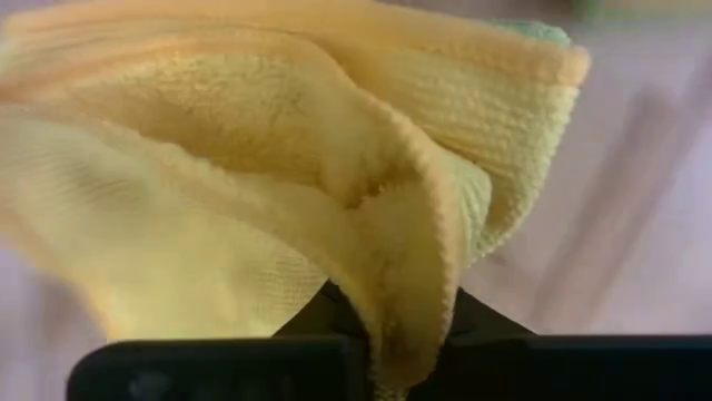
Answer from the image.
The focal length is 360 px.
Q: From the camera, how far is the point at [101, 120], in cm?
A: 11.3cm.
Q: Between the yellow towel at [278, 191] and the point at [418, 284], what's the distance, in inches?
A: 2.1in.
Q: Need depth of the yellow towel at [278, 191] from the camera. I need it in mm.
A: 110mm.
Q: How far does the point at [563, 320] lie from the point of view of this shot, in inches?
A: 5.7in.
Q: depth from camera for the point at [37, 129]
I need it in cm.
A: 11.5cm.
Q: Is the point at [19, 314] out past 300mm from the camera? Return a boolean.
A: False
